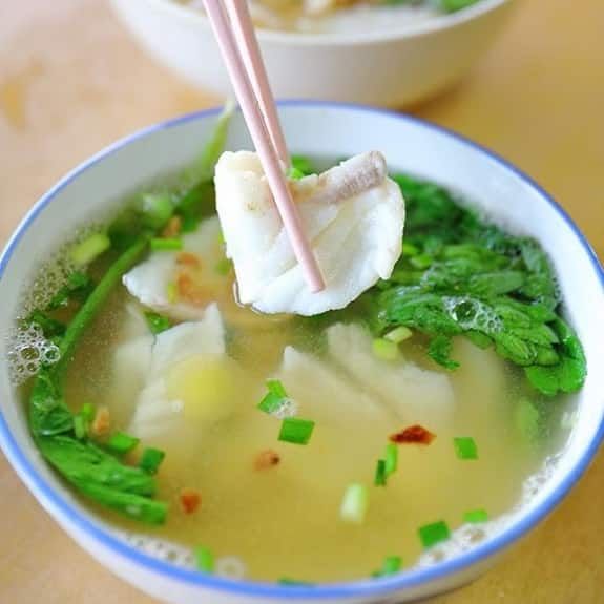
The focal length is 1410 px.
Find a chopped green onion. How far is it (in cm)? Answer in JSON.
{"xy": [354, 503], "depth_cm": 37.2}
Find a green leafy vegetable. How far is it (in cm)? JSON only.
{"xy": [475, 292], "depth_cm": 42.5}
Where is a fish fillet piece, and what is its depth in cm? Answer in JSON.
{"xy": [329, 227], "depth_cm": 39.0}
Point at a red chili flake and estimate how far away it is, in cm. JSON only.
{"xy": [413, 435], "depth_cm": 38.8}
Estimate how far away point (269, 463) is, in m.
0.382
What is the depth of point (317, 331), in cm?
42.0
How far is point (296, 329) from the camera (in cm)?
42.0
